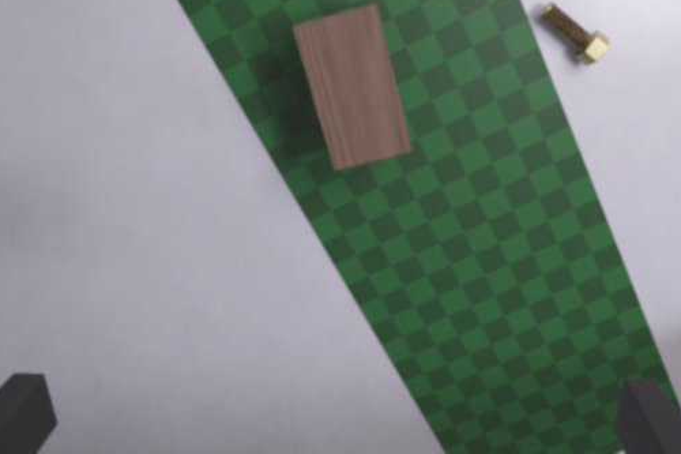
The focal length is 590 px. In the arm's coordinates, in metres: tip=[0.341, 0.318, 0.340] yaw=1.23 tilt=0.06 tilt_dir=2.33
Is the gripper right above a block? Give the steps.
Block: pixel (353, 86)
Going straight down, the gripper lands at: (362, 118)
Error right in the image ≈ -0.004 m
Error up in the image ≈ 0.019 m
Image right, in the arm's axes = (cos(yaw), sin(yaw)) = (cos(1.23), sin(1.23)) = (0.334, 0.942)
Image up, in the arm's axes = (-sin(yaw), cos(yaw)) = (-0.942, 0.334)
Move = error right × image right + error up × image up = -0.004 × (0.334, 0.942) + 0.019 × (-0.942, 0.334) = (-0.019, 0.003) m
Goal = tip + move = (0.341, 0.318) + (-0.019, 0.003) = (0.322, 0.321) m
Length of the move = √((-0.019)² + 0.003²) = 0.019 m
Lined up (within 0.02 m)? 0.019 < 0.02, so yes
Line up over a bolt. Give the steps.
Bolt: pixel (576, 34)
Going straight down, the gripper lands at: (362, 118)
Error right in the image ≈ 0.139 m
Error up in the image ≈ 0.045 m
Image right, in the arm's axes = (cos(yaw), sin(yaw)) = (cos(1.23), sin(1.23)) = (0.334, 0.942)
Image up, in the arm's axes = (-sin(yaw), cos(yaw)) = (-0.942, 0.334)
Move = error right × image right + error up × image up = 0.139 × (0.334, 0.942) + 0.045 × (-0.942, 0.334) = (0.004, 0.146) m
Goal = tip + move = (0.341, 0.318) + (0.004, 0.146) = (0.345, 0.464) m
Length of the move = √(0.004² + 0.146²) = 0.146 m
Lined up to begin with (within 0.02 m)? 0.146 ≥ 0.02, so no
